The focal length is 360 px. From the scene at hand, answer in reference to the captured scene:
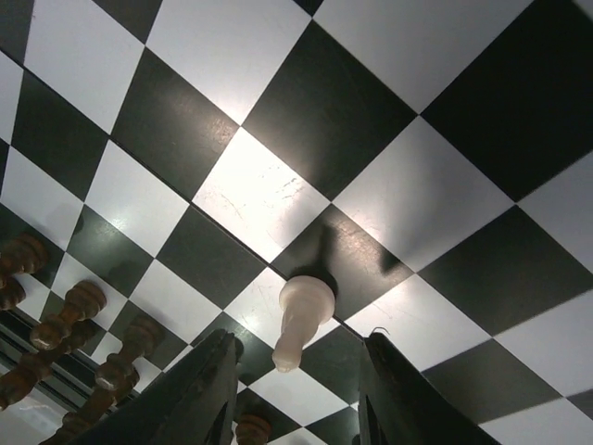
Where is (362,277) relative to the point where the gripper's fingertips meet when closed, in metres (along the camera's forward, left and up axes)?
(0.013, -0.019, 0.017)

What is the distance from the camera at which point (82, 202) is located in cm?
12.8

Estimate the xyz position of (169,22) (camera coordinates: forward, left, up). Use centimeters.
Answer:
(8.7, 3.1, 4.8)

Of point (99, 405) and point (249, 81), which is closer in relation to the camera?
point (249, 81)

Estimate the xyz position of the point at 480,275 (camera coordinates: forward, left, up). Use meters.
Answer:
(0.097, -0.049, -0.015)

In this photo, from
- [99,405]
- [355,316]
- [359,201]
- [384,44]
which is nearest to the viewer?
[384,44]

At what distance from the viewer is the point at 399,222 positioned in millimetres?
96

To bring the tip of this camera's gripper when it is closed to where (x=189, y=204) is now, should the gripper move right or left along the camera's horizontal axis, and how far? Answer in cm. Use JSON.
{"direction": "left", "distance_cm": 3.5}

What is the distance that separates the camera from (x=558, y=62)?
0.07m

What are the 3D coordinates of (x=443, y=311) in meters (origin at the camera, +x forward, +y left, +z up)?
(0.107, -0.043, -0.027)

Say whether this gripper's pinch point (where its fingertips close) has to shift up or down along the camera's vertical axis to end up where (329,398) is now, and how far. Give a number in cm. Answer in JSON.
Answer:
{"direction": "down", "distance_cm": 3.6}

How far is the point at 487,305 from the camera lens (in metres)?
0.10

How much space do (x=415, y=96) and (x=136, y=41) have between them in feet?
0.23

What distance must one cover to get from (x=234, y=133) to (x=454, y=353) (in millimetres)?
94

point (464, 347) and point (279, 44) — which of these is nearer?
point (279, 44)

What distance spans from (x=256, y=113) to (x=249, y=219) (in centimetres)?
3.2

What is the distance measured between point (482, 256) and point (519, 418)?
68 mm

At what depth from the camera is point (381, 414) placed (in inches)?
2.94

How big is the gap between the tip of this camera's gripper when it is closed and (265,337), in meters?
0.04

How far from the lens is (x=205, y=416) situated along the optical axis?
0.07 meters

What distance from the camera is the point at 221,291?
0.13 m

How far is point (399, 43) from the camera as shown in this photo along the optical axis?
0.248ft

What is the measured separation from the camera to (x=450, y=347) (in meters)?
0.11

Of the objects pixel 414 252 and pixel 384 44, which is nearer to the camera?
pixel 384 44

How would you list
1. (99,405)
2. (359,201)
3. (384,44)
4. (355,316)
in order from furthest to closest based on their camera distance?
(99,405) → (355,316) → (359,201) → (384,44)

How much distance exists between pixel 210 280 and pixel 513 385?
0.10m

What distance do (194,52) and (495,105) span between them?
0.232 feet
